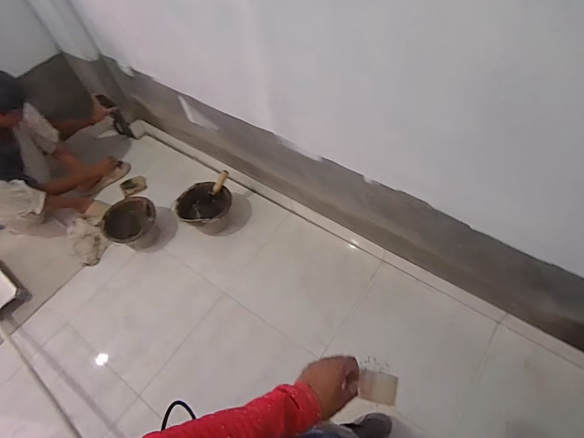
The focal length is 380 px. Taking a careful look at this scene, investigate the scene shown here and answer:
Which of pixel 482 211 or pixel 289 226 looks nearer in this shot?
pixel 482 211

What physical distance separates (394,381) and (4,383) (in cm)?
160.3

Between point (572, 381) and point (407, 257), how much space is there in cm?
71.0

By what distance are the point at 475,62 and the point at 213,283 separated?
1.280 metres

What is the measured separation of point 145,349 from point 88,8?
1.501 meters

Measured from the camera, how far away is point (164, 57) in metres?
1.654

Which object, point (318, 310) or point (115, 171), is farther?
point (115, 171)

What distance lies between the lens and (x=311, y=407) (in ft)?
1.704

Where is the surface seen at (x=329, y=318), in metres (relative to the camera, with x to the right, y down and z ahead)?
(0.156, 0.406, 1.534)

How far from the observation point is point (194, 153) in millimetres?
2046

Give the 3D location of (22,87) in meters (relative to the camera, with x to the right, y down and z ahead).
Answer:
(-1.141, -0.558, 1.630)

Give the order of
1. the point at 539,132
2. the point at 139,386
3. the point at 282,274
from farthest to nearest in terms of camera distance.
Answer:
1. the point at 282,274
2. the point at 139,386
3. the point at 539,132

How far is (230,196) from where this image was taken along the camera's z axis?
5.828 feet

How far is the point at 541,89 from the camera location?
0.860m

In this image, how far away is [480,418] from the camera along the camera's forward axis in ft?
4.425

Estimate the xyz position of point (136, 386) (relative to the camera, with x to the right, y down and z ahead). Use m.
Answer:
(-0.588, 0.635, 1.446)

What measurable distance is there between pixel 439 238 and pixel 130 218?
1.326 meters

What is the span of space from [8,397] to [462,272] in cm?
183.5

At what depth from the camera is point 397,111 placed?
1073 mm

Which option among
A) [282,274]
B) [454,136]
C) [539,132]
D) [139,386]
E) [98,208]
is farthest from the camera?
[98,208]

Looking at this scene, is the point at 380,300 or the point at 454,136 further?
the point at 380,300

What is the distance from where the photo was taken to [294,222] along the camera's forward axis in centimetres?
186.2

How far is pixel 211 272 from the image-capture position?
1696 mm
